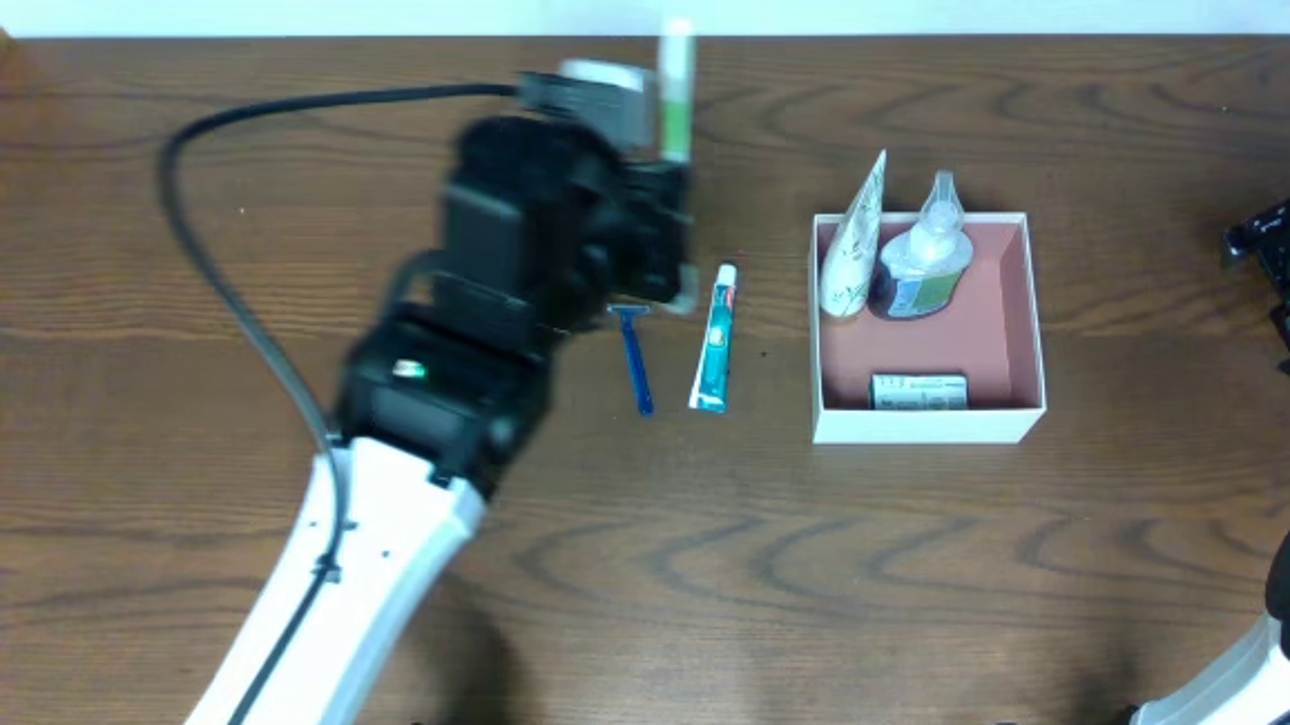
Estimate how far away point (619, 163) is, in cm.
59.7
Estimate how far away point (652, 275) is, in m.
0.587
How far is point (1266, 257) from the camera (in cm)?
76.3
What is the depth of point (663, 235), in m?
0.565
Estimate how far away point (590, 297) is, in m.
0.541
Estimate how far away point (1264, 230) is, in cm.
78.6
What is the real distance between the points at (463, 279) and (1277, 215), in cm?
64.2
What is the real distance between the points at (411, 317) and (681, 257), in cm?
15.3
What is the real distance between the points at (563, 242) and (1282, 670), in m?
0.436
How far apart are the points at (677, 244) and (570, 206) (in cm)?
10.5
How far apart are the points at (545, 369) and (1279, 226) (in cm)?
61.0
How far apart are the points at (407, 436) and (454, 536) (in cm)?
5.2
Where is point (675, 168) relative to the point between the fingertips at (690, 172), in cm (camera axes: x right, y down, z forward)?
-0.8, 0.7, -4.2
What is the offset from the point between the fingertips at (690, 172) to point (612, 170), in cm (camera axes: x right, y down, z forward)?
-4.3, 1.4, -6.9
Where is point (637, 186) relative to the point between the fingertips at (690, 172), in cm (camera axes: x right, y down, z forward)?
-2.8, 2.7, -8.5
